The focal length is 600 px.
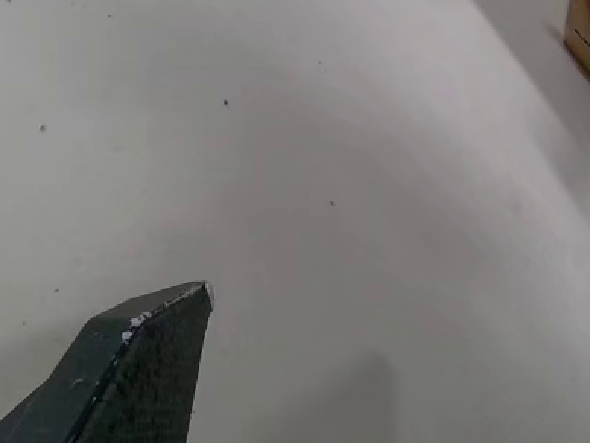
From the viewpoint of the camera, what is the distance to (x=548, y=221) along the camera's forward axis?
0.15 m

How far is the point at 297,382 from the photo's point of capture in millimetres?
111

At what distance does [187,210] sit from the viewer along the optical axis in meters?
0.12

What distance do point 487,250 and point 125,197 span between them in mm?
79

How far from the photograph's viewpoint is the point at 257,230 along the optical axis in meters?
0.12

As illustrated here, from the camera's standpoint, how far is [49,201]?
112 mm

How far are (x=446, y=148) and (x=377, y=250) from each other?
0.114ft

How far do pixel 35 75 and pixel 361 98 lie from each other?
0.220 feet

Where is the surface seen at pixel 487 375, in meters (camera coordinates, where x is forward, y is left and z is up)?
(0.124, -0.041, -0.033)

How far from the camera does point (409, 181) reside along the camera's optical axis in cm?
13.7

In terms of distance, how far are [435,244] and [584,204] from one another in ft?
0.17

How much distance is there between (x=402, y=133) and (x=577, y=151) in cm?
5.6

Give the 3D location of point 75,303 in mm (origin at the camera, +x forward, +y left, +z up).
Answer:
(106, 37, -14)

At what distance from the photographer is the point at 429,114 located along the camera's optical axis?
147mm

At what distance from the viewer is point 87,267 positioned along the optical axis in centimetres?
10.9

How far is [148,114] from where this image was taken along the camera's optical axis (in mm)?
123

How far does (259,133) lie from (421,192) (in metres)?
0.04

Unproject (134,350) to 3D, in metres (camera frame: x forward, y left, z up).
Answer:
(0.072, 0.018, -0.015)
